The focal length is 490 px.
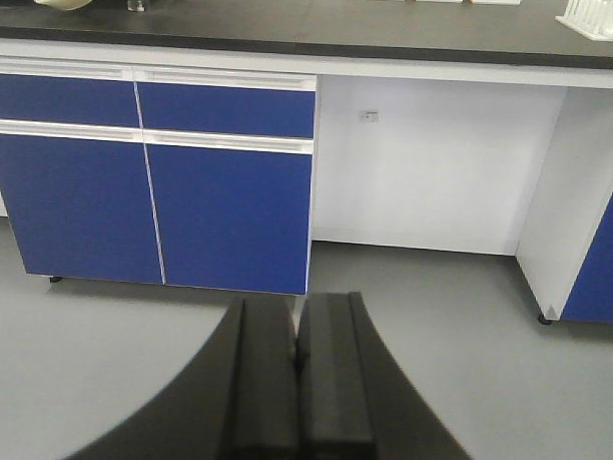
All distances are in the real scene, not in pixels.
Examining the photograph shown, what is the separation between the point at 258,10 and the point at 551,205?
92.6 centimetres

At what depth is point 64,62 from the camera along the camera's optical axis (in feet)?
3.354

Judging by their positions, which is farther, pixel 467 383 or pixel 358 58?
pixel 467 383

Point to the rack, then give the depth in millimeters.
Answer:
[598, 10], 1078 millimeters

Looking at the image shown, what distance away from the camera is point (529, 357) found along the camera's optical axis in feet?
4.151

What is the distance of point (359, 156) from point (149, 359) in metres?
0.797

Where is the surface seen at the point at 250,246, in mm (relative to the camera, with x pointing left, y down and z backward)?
(139, 40, -1241)

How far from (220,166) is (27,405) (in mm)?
669

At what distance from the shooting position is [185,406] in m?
0.074

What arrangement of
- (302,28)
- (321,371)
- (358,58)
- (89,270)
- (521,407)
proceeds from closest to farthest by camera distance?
(321,371)
(358,58)
(302,28)
(521,407)
(89,270)

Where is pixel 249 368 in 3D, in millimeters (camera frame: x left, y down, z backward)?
(10, 25, -90)

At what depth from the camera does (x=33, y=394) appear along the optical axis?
111.4 centimetres

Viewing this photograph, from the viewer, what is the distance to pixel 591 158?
3.862ft

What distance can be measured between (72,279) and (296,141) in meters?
0.803

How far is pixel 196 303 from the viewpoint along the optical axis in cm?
137.0

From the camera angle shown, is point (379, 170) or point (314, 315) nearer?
point (314, 315)

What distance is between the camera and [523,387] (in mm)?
1187

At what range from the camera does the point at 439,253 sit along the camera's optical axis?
63.26 inches
